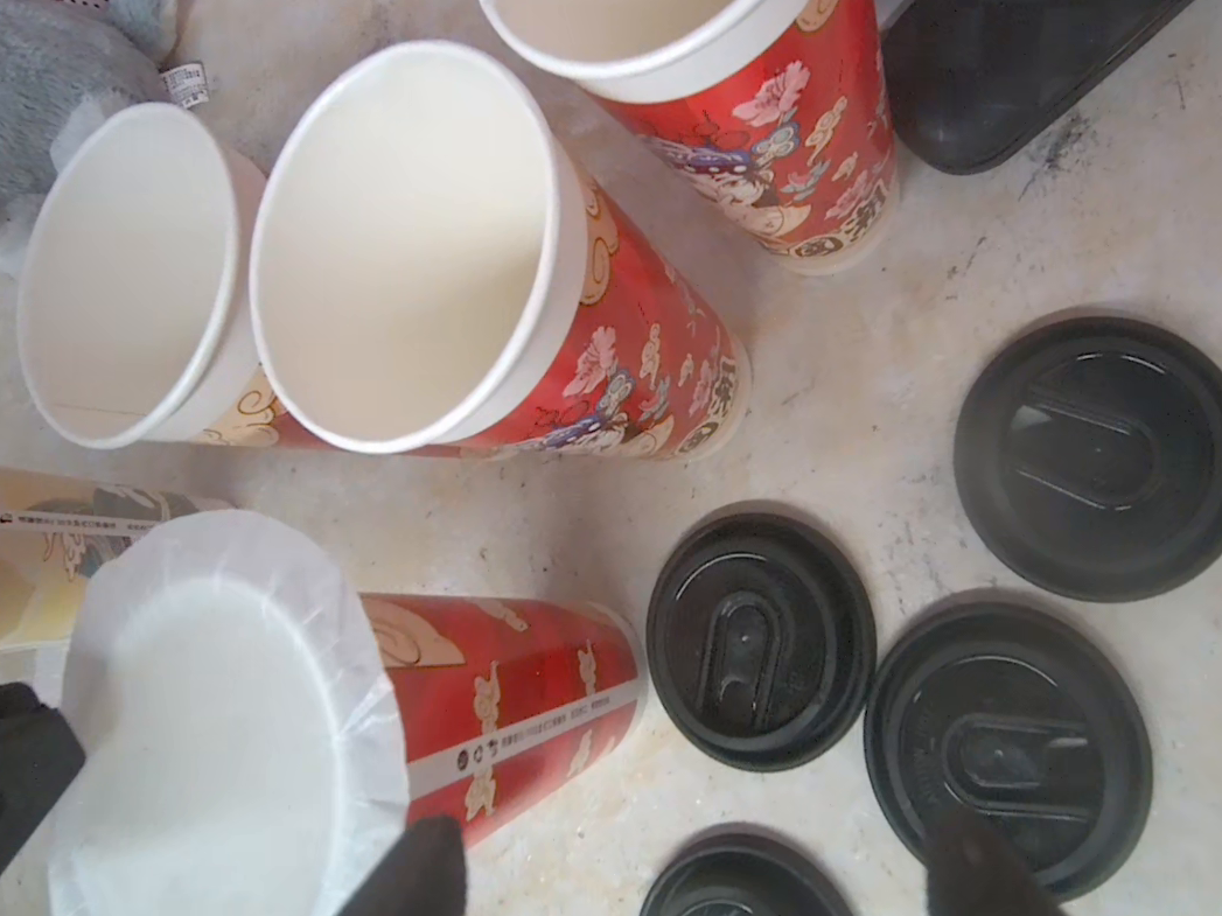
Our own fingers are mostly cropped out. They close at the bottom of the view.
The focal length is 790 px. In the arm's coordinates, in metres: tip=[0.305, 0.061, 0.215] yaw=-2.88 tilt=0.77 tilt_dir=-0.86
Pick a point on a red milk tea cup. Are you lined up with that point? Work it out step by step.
Red milk tea cup: at (515, 701)
Spot straight below the gripper: (904, 716)
Offset right in the image ≈ -0.098 m
Offset up in the image ≈ 0.008 m
Image right, in the arm's axes = (cos(yaw), sin(yaw)) = (cos(-2.88), sin(-2.88)) = (-0.966, -0.259)
Image up, in the arm's axes = (-sin(yaw), cos(yaw)) = (0.259, -0.966)
Move = offset right × image right + offset up × image up = -0.098 × (-0.966, -0.259) + 0.008 × (0.259, -0.966) = (0.097, 0.018) m
Target = tip + move = (0.305, 0.061) + (0.097, 0.018) = (0.402, 0.079) m
Length of the move = √(0.097² + 0.018²) = 0.099 m
Lined up (within 0.02 m)? 0.099 ≥ 0.02, so no
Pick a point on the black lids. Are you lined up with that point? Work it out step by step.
Black lids: at (1102, 461)
Spot straight below the gripper: (904, 716)
Offset right in the image ≈ 0.067 m
Offset up in the image ≈ 0.077 m
Image right, in the arm's axes = (cos(yaw), sin(yaw)) = (cos(-2.88), sin(-2.88)) = (-0.966, -0.259)
Image up, in the arm's axes = (-sin(yaw), cos(yaw)) = (0.259, -0.966)
Move = offset right × image right + offset up × image up = 0.067 × (-0.966, -0.259) + 0.077 × (0.259, -0.966) = (-0.045, -0.092) m
Target = tip + move = (0.305, 0.061) + (-0.045, -0.092) = (0.260, -0.031) m
Length of the move = √((-0.045)² + (-0.092)²) = 0.102 m
Lined up (within 0.02 m)? 0.102 ≥ 0.02, so no
